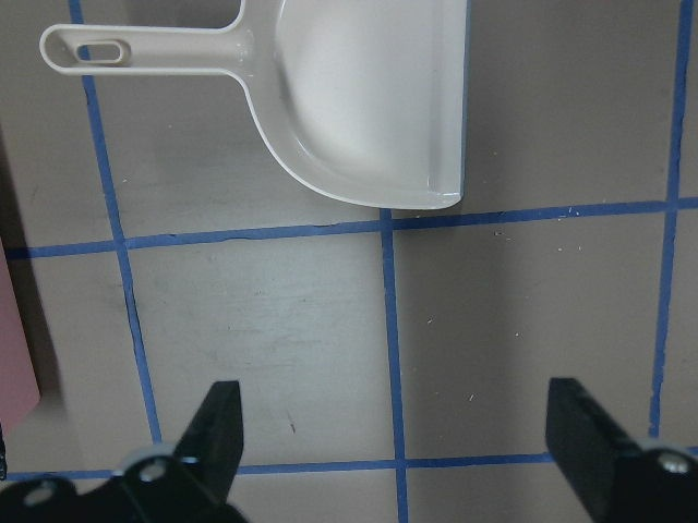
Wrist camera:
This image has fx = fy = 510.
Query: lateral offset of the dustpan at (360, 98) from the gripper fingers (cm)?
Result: 1.6 cm left
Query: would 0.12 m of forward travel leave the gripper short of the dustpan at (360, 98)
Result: Yes
